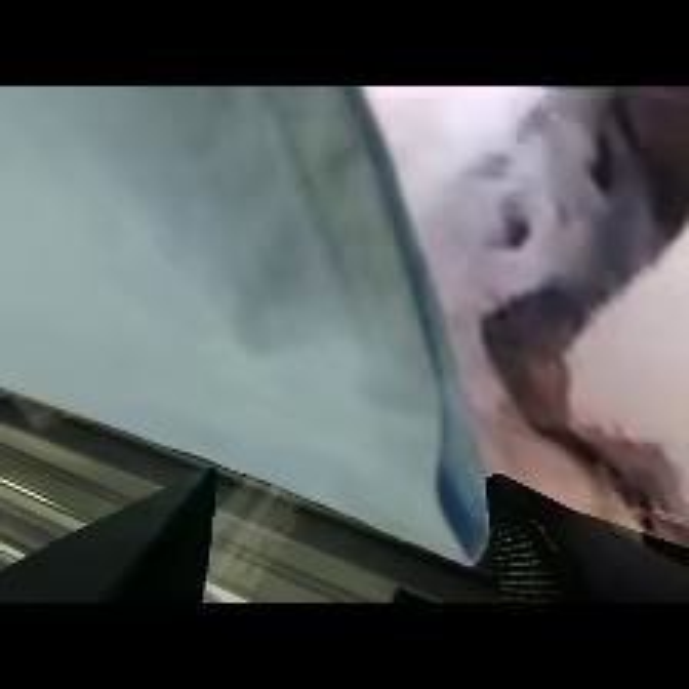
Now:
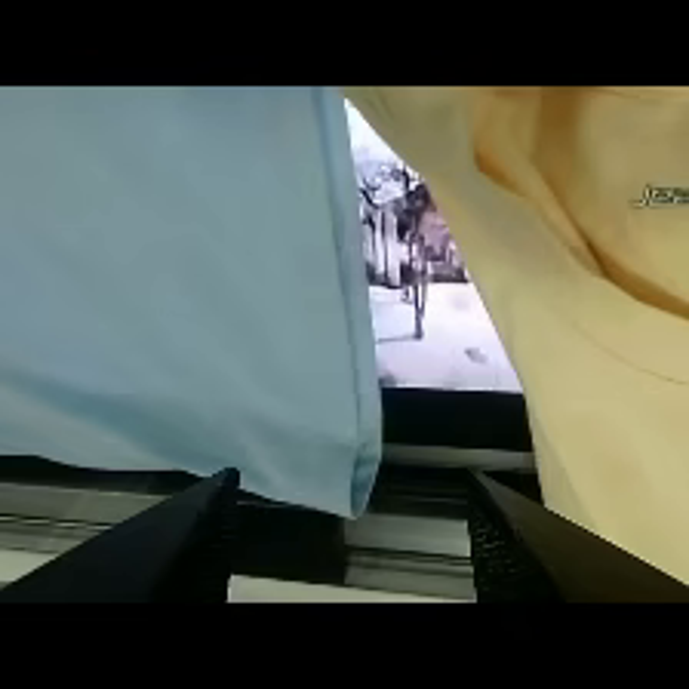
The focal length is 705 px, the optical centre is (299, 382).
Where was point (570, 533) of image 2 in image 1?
on the gripper
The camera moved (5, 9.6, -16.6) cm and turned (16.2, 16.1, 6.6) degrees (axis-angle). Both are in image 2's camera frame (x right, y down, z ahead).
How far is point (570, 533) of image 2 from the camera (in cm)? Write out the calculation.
In image 1: it moves with the camera, so can't triangulate
Depth by eye: about 12.6 cm
